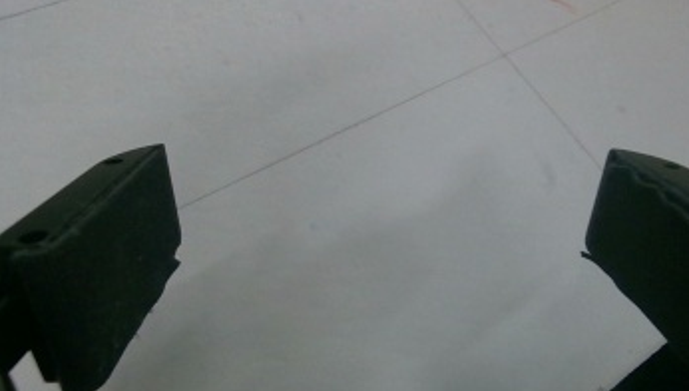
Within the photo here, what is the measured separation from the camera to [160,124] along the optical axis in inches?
5.64

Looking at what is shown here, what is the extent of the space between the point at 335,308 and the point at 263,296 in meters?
0.021

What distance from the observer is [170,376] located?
11.5 cm

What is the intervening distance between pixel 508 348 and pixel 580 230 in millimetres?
47

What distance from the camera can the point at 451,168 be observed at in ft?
0.475

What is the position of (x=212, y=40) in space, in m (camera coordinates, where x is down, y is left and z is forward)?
(-0.055, 0.047, 0.157)

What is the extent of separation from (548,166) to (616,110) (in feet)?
0.132

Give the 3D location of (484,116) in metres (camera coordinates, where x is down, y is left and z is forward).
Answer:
(-0.028, -0.050, 0.154)

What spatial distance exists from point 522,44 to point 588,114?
37mm

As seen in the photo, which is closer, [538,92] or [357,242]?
[357,242]

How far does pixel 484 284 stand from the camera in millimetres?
130

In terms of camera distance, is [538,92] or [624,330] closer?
[624,330]

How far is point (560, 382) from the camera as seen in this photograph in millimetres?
120

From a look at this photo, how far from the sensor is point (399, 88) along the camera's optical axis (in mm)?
155

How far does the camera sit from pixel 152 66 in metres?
0.151

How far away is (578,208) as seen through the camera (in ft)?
0.467

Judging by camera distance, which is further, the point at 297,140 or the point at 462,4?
the point at 462,4

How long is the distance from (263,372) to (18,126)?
10.9 centimetres

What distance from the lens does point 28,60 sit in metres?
0.148

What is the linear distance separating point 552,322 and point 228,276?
0.097m

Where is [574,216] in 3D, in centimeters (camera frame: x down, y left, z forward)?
(0.7, -7.7, 14.1)
